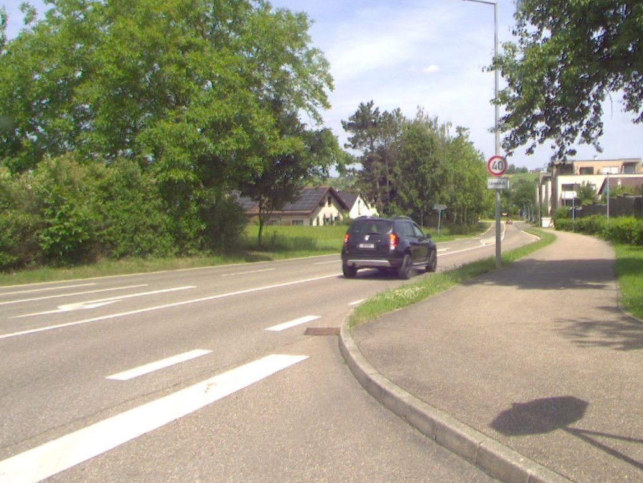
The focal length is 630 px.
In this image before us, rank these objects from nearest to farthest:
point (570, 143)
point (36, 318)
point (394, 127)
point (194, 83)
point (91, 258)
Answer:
point (36, 318)
point (570, 143)
point (91, 258)
point (194, 83)
point (394, 127)

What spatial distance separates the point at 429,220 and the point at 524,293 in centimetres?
6372

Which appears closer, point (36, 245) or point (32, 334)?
point (32, 334)

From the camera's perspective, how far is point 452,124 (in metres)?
72.1

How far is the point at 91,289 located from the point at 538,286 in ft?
31.1

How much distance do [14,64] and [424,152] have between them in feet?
166

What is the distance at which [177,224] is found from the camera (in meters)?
22.6

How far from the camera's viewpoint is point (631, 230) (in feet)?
90.1

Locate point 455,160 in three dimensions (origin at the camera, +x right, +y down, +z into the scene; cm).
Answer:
(1623, -934, 7359)

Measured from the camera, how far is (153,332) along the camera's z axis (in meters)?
8.93

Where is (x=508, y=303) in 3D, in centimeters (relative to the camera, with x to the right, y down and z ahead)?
(313, 99, 1018)

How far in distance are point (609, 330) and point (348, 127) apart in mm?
64632

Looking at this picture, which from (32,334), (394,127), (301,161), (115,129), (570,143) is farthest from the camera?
(394,127)

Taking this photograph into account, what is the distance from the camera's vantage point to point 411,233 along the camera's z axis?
17391 mm

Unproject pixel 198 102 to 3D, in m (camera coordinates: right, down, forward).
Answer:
(-4.37, -4.83, 23.03)

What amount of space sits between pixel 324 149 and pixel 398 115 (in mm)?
47267

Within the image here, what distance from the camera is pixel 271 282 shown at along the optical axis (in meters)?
15.7

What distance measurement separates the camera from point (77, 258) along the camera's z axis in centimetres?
1935

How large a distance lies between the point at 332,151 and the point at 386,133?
133 feet

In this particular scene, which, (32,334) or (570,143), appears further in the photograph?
(570,143)

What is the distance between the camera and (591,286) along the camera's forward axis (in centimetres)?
1207

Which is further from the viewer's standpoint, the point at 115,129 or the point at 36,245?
the point at 115,129

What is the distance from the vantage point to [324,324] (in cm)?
945
